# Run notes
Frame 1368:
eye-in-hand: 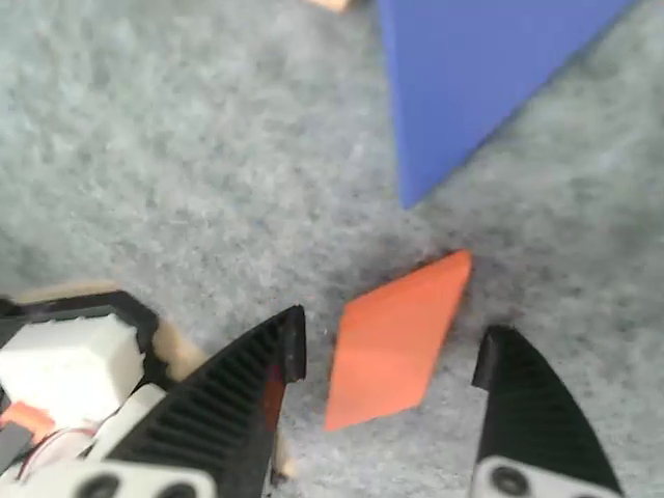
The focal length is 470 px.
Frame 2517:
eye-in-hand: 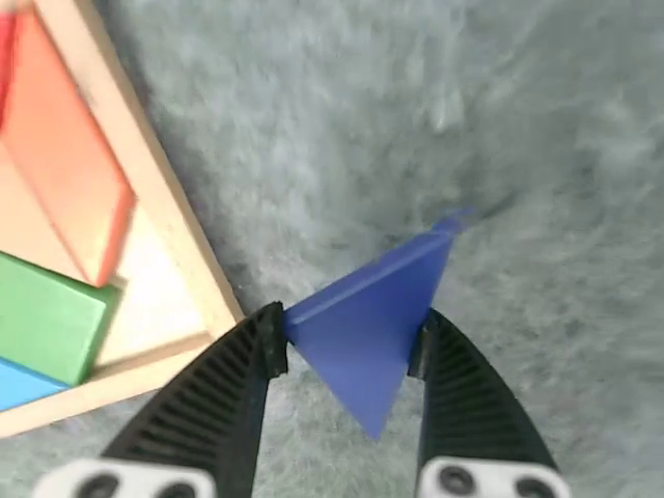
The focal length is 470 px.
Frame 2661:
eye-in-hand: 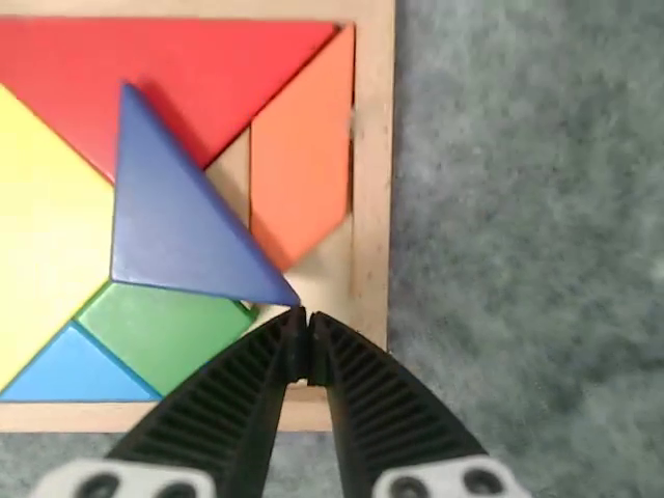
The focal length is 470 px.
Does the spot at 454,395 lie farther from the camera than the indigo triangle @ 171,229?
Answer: Yep.
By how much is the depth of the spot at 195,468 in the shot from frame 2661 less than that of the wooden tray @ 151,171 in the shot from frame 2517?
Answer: 0.057m.
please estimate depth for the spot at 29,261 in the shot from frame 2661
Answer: Around 0.128m.
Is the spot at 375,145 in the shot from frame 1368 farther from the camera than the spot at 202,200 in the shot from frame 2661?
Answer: Nope.
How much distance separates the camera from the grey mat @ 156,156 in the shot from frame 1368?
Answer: Around 0.110m.
